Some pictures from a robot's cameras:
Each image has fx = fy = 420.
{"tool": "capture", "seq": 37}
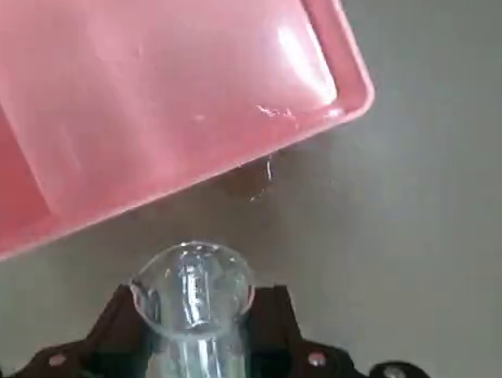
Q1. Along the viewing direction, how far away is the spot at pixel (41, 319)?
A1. Approx. 17.4 in.

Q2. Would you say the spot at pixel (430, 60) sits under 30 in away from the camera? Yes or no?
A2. Yes.

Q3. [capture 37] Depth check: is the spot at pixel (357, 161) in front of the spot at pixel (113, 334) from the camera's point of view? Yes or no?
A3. No.

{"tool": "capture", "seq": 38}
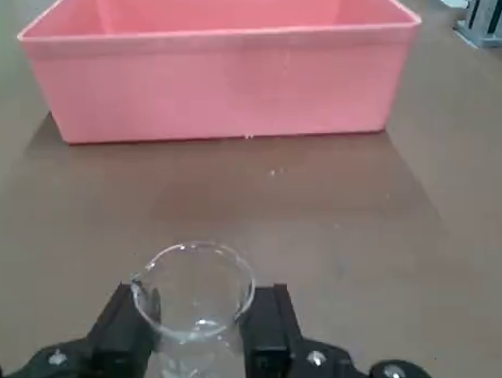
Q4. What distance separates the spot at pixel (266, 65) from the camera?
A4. Approx. 13.3 in.

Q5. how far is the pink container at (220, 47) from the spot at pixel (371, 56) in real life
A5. Approx. 4.8 in.

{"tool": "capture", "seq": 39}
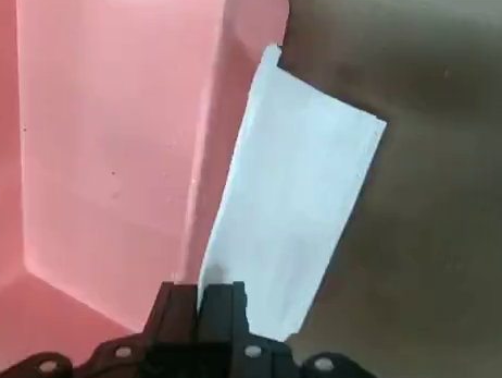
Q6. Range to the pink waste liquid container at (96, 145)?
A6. Approx. 12.9 in.

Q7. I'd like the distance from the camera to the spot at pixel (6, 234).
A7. Approx. 15.1 in.

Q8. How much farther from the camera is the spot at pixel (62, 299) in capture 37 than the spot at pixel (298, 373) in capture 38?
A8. 13.1 in.

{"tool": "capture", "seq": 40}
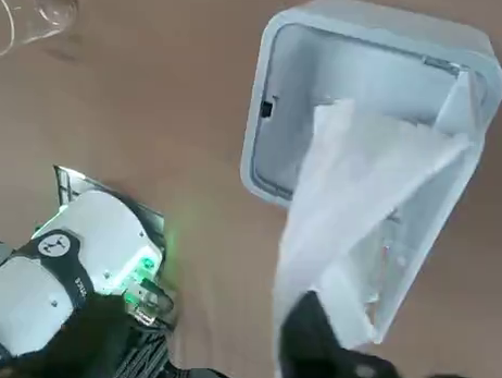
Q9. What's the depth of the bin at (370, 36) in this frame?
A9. Approx. 10.1 in.

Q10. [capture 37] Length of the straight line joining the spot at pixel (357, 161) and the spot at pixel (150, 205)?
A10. Approx. 7.7 in.

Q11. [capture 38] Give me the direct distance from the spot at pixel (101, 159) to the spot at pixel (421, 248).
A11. Approx. 10.4 in.

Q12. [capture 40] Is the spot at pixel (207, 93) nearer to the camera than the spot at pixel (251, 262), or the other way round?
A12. The spot at pixel (207, 93).

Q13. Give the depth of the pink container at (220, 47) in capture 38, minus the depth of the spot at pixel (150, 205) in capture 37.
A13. -3.1 in.

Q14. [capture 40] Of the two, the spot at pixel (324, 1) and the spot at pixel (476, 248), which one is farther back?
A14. The spot at pixel (476, 248).

